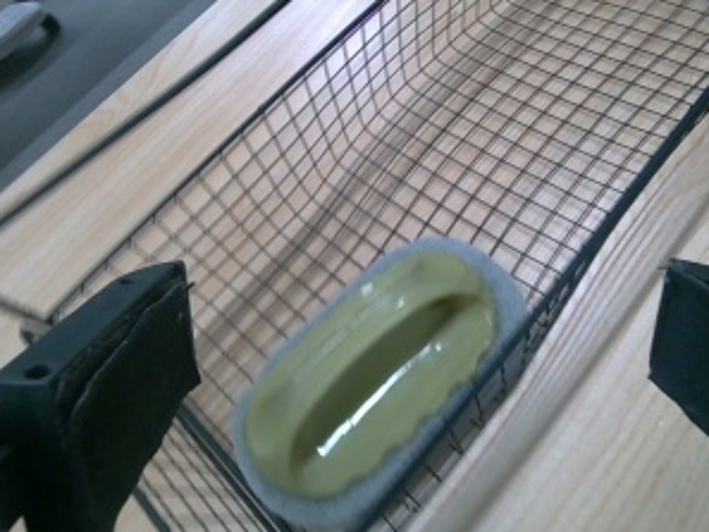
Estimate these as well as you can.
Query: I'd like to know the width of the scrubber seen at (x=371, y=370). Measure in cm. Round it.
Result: 7 cm
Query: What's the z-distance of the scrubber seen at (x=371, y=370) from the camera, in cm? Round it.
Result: 20 cm
